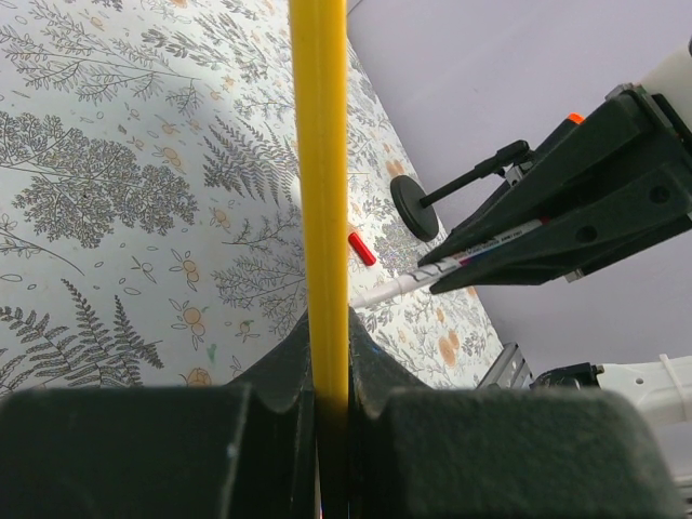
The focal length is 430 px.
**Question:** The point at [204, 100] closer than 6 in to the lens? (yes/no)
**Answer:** no

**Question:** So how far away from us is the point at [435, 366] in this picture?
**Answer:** The point at [435, 366] is at a depth of 20.1 in.

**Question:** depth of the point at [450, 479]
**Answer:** The point at [450, 479] sits 1.3 in from the camera.

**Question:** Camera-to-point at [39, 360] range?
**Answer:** In this image, the depth of the point at [39, 360] is roughly 7.8 in.

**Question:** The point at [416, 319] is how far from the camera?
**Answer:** The estimated depth of the point at [416, 319] from the camera is 20.7 in.

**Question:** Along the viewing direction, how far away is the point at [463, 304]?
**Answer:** The image puts the point at [463, 304] at a depth of 26.8 in.

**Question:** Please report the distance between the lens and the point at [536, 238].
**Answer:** Seen from the camera, the point at [536, 238] lies at a depth of 8.2 in.

